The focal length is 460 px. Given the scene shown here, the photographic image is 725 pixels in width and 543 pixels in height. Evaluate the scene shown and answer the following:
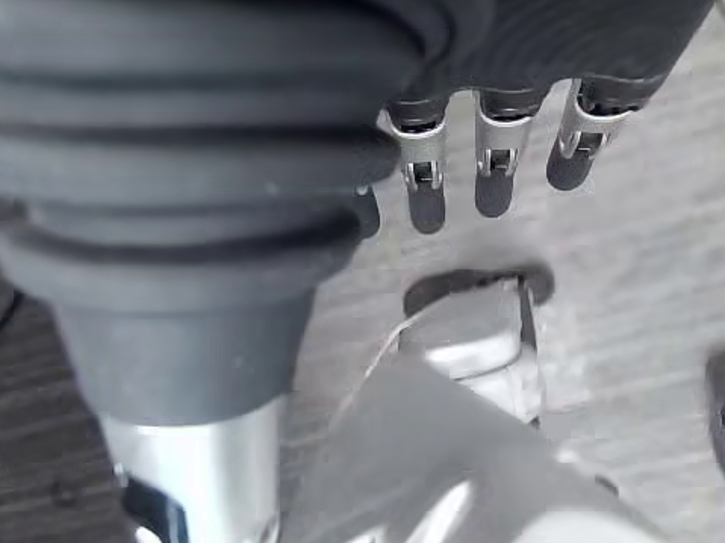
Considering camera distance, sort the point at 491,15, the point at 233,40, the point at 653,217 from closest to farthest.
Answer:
the point at 233,40, the point at 491,15, the point at 653,217

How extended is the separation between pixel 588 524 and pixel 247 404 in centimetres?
13.9

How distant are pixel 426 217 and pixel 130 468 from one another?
16.7 cm

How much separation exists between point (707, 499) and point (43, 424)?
101.7 cm

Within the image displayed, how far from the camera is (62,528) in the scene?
0.747 m

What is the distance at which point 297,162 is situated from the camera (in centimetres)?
5.7

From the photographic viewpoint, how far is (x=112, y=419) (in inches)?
2.64

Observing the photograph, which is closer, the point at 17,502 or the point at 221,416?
the point at 221,416

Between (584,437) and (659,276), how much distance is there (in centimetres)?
24.8

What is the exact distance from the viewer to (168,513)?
0.242 ft

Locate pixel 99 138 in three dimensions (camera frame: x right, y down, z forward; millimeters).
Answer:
(-27, -13, 49)

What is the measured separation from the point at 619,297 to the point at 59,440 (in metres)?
0.871

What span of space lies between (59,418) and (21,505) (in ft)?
0.598

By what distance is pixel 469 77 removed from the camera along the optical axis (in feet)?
0.287

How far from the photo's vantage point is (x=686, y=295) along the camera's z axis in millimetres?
590

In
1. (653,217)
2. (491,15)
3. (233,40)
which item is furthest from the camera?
(653,217)

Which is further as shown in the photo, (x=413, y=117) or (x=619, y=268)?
(x=619, y=268)

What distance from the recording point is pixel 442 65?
0.080 metres

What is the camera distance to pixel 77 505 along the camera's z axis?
73.9cm

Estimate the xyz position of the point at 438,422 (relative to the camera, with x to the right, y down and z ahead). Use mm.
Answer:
(37, 74, 216)

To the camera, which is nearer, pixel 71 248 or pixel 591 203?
pixel 71 248

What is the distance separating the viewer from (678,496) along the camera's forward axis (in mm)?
614

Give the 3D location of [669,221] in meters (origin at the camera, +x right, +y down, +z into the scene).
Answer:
(0.403, -0.065, 0.585)
